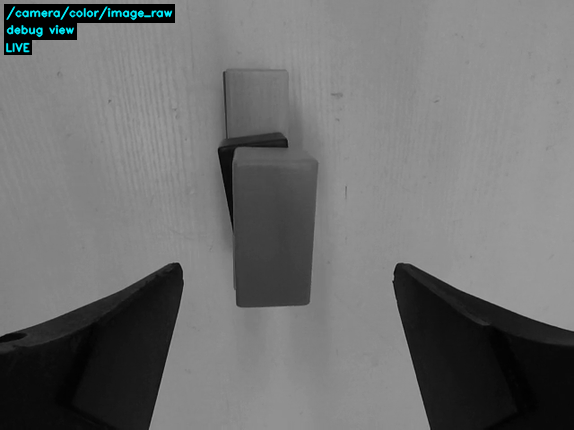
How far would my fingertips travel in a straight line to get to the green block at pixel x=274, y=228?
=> That's about 3 cm.
